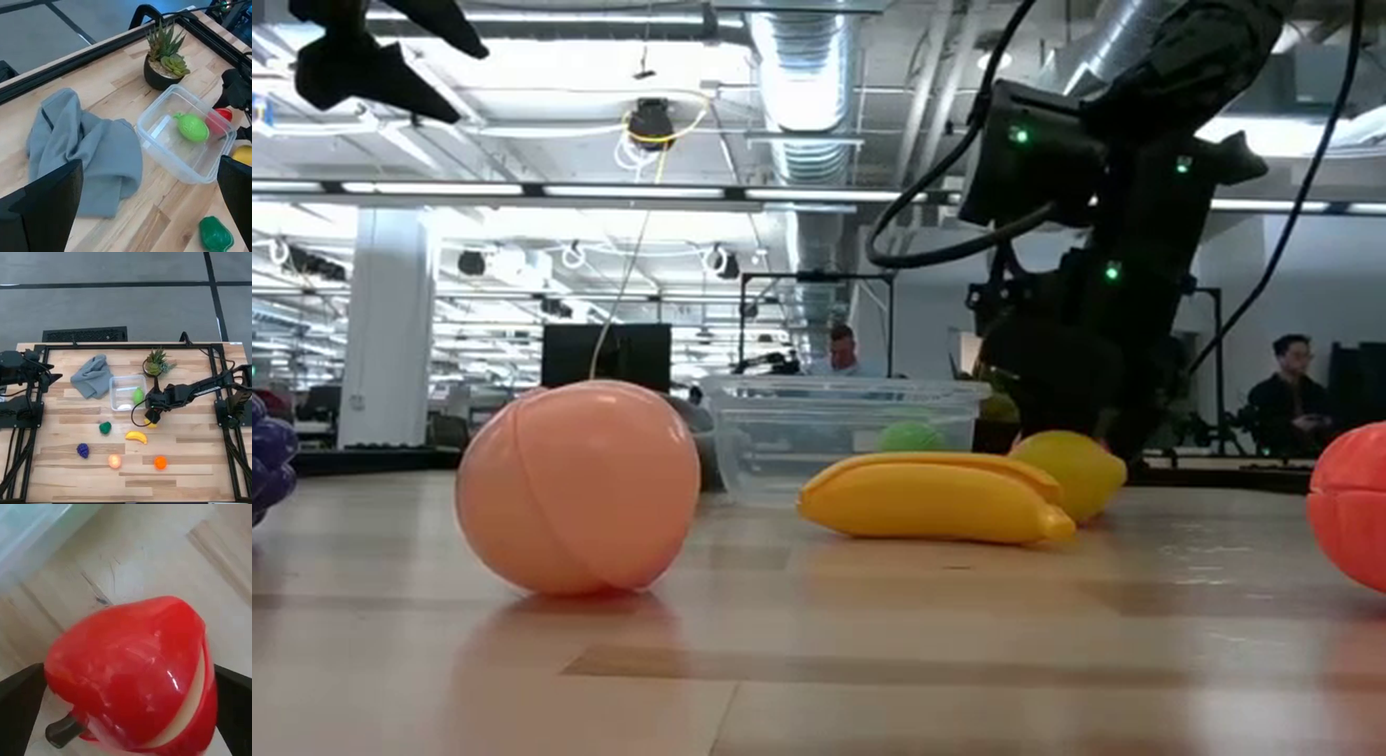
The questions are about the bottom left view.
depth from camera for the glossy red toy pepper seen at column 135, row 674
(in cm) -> Around 7.1cm.
